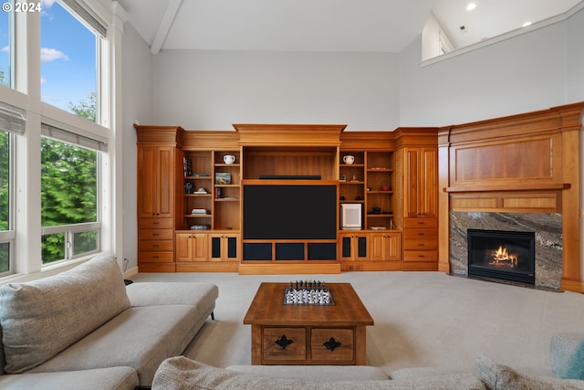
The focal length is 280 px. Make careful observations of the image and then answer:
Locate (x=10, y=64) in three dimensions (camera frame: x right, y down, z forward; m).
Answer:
(-2.71, -1.26, 2.67)

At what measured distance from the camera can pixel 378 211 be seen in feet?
17.2

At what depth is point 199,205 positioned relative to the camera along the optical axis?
5355mm

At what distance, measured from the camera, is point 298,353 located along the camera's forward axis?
1906 millimetres

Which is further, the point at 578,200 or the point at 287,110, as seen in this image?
the point at 287,110

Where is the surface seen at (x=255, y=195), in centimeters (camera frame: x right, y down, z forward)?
(-61, 0, 471)

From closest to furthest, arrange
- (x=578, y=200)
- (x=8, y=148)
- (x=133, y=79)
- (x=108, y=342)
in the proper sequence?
(x=108, y=342) < (x=8, y=148) < (x=578, y=200) < (x=133, y=79)

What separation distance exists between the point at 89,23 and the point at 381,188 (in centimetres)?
520

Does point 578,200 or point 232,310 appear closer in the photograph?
point 232,310

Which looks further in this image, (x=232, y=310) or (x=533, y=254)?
(x=533, y=254)

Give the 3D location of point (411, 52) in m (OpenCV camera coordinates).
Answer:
(2.30, -2.75, 5.35)

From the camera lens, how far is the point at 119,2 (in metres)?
4.12

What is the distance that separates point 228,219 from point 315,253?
1.83 metres

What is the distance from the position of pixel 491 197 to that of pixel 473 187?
0.99 feet

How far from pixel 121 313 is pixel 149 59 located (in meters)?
4.88

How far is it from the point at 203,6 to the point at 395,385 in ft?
18.8

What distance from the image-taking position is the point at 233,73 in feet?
17.7

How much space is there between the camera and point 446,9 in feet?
17.4

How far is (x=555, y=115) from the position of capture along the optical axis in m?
3.89

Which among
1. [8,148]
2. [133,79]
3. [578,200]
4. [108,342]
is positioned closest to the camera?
[108,342]

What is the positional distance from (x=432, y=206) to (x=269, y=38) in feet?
14.0

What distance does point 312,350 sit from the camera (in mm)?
1910

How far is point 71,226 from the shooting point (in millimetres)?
3455
